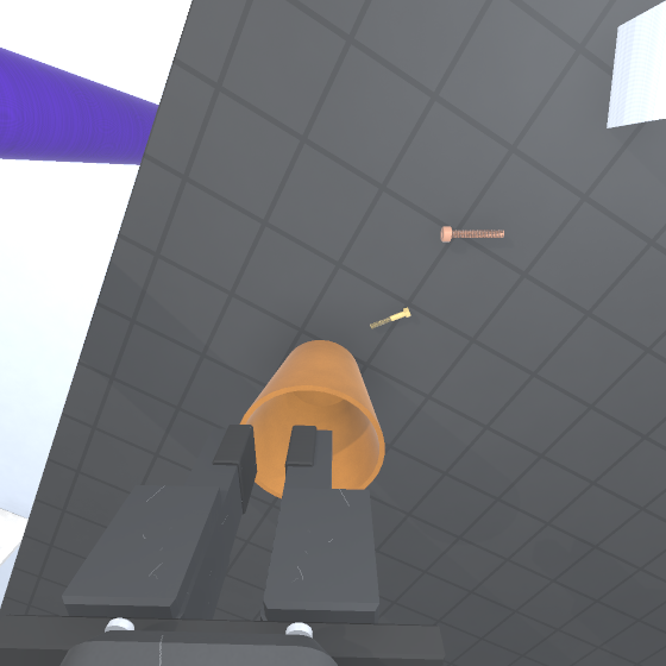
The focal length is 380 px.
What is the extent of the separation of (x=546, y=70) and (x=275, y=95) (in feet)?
0.50

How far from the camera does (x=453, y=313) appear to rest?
0.27 m

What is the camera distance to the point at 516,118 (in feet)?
0.72

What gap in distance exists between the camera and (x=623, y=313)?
26.2 cm

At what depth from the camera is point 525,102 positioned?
21.6 centimetres

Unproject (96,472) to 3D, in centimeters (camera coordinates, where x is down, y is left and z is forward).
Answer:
(12.6, 21.3, 34.0)

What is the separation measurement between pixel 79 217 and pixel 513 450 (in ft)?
3.75

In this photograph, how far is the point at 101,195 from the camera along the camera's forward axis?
973mm

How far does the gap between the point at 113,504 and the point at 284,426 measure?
21.7 cm

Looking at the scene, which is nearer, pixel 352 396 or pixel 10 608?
pixel 352 396

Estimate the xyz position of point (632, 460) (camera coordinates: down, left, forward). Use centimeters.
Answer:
(10.5, -24.6, 31.0)

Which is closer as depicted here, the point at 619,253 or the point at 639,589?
the point at 619,253

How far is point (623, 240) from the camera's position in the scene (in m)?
0.24

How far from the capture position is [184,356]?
28.9cm

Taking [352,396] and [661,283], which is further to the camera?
[661,283]

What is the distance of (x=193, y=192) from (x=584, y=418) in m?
0.33

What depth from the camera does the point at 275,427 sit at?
25.6 centimetres
